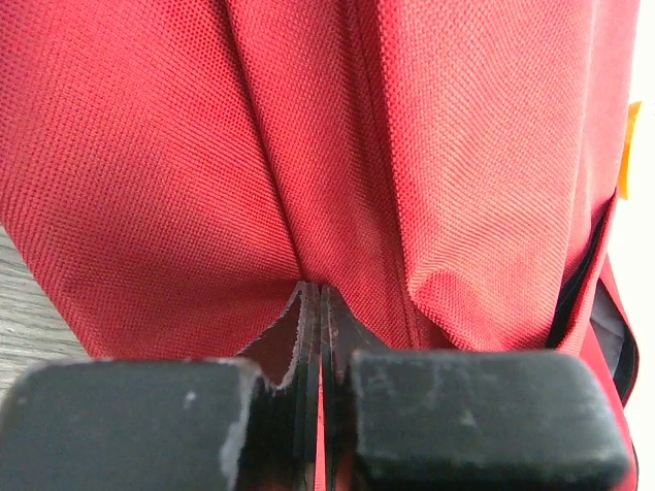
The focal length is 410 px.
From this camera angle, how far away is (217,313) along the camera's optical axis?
12.7cm

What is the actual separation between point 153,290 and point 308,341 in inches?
2.00

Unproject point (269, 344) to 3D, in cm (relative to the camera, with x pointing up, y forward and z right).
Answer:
(-2.2, 9.1, -1.3)

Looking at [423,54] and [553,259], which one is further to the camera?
[553,259]

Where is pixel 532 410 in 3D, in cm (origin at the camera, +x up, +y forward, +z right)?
(-1.3, 3.2, 1.6)

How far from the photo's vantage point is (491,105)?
9.5 centimetres

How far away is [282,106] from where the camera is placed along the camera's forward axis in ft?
0.33

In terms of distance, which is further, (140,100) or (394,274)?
(394,274)

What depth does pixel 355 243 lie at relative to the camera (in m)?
0.12

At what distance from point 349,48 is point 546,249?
82mm

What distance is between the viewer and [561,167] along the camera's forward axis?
11.3 centimetres

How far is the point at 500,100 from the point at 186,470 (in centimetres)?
9.9

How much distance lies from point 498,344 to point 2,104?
0.478ft

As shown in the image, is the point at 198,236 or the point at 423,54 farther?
the point at 198,236

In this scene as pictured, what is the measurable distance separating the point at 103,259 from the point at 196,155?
0.04 m

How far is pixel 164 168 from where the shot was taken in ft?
0.34

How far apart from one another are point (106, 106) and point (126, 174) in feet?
0.05

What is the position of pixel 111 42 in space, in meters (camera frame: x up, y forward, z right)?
(0.045, 0.089, -0.048)

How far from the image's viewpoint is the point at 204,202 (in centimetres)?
11.0

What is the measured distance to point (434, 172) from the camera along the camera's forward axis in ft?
0.31

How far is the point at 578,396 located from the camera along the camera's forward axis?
1.28 inches
